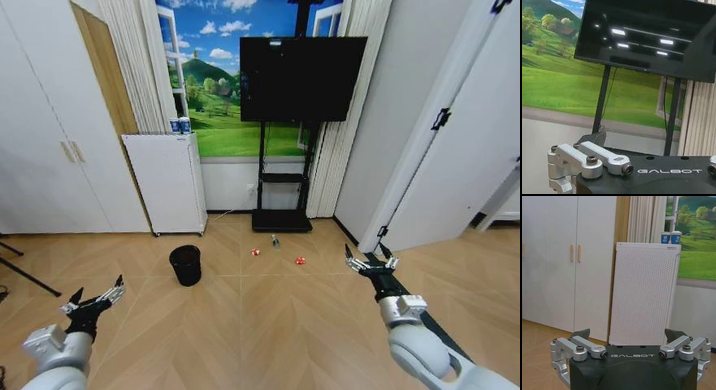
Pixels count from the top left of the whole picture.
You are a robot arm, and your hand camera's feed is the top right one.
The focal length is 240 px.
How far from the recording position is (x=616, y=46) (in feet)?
5.156

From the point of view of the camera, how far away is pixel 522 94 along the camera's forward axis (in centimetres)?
181.6

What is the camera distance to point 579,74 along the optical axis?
5.960 ft

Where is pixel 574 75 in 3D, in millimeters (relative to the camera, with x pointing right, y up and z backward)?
(-329, 166, -1817)

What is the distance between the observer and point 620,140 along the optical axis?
178.7cm

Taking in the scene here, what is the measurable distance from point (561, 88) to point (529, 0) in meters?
0.724

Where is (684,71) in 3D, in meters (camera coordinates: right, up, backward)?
(0.446, 0.176, -1.547)

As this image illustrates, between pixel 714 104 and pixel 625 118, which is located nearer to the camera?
pixel 714 104

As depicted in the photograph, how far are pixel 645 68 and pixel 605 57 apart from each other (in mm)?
281

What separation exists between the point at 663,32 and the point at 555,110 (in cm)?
97.3

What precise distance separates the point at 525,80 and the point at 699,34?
4.289ft

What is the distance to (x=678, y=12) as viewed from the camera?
1.568 metres

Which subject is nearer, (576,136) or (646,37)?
(646,37)

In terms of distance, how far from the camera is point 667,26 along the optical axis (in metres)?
1.567

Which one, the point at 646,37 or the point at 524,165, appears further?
the point at 524,165

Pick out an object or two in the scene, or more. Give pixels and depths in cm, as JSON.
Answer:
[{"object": "dark television", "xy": [646, 39], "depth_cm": 156.7}]

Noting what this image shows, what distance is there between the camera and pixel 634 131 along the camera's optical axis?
178.9 centimetres

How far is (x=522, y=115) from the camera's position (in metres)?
1.808
